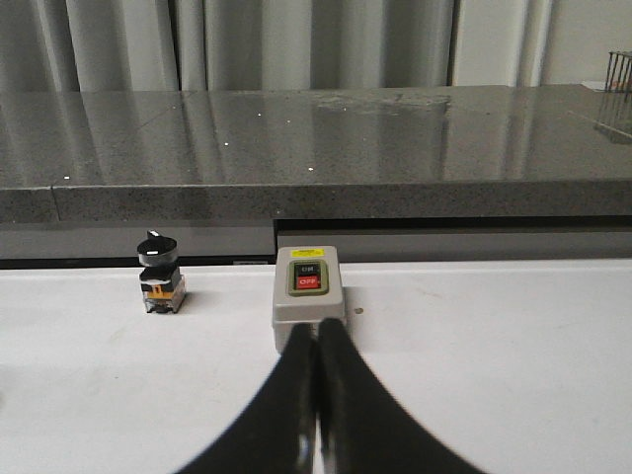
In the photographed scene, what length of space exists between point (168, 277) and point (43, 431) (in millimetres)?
149

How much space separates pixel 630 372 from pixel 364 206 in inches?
10.34

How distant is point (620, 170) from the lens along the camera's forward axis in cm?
51.2

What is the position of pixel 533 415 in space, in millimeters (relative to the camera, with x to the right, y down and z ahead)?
(151, 130, 336)

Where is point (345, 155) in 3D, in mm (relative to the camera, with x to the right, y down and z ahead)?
(39, -85, 592)

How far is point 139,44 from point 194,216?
67.2 centimetres

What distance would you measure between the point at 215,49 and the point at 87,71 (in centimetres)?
28.0

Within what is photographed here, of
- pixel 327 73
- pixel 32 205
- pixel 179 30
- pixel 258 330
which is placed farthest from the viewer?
pixel 327 73

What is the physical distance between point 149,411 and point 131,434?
0.069 ft

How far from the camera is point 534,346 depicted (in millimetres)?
404

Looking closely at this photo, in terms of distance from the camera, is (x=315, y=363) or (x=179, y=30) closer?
(x=315, y=363)

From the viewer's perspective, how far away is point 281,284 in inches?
15.98

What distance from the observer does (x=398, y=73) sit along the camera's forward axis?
1.08 m

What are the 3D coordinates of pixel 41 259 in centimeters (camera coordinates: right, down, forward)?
(-30.0, 3.7, 54.4)

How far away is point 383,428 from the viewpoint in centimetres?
7.0

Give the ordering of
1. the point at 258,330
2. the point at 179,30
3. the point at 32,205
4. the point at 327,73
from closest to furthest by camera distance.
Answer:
the point at 258,330 < the point at 32,205 < the point at 179,30 < the point at 327,73

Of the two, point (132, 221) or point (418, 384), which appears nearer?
point (418, 384)

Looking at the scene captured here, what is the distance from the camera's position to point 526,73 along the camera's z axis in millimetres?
1058

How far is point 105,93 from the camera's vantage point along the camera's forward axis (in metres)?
1.04

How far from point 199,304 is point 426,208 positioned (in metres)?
0.25

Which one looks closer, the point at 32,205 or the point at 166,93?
the point at 32,205

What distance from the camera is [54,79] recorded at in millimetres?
1060

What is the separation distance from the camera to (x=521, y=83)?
1063mm
